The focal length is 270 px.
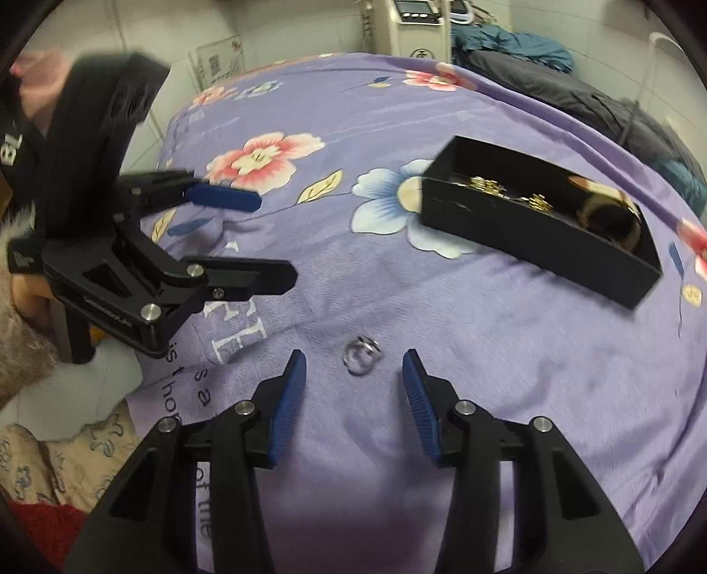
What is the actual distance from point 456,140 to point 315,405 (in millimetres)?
240

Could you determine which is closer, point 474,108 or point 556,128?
point 556,128

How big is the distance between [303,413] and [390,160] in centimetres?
25.0

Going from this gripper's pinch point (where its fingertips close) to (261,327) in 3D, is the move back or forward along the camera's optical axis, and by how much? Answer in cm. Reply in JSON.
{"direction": "forward", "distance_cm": 2.8}

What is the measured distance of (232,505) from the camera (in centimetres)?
4.0

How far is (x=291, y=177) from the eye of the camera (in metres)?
0.256

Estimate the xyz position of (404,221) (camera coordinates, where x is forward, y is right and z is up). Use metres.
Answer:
(0.202, 0.039, 0.049)

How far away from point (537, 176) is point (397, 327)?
0.621 feet

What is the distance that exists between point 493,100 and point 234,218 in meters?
0.464

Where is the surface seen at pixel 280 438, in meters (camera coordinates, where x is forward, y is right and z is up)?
(0.070, -0.021, -0.045)

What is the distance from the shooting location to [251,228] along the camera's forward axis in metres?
0.212

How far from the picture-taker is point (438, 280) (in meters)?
0.163

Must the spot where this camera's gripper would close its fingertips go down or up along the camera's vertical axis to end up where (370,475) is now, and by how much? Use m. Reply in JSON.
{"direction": "down", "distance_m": 0.048}

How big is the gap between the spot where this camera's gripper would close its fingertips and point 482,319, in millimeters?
76

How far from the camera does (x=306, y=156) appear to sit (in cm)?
27.9

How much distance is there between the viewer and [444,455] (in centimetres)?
6.2

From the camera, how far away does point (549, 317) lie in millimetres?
135

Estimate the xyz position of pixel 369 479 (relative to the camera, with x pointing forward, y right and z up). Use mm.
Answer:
(99, 7, -87)

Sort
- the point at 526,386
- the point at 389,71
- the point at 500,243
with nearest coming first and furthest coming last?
1. the point at 526,386
2. the point at 500,243
3. the point at 389,71

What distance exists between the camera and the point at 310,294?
16.9 centimetres

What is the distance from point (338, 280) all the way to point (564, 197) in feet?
0.707

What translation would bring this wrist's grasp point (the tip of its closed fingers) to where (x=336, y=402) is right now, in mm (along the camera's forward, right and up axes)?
(-3, -9, -21)

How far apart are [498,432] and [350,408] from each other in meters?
0.076

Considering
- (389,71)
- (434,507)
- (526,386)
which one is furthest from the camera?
(389,71)

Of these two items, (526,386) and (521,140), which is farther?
(521,140)

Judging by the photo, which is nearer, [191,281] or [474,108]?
[191,281]

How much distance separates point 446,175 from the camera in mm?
215
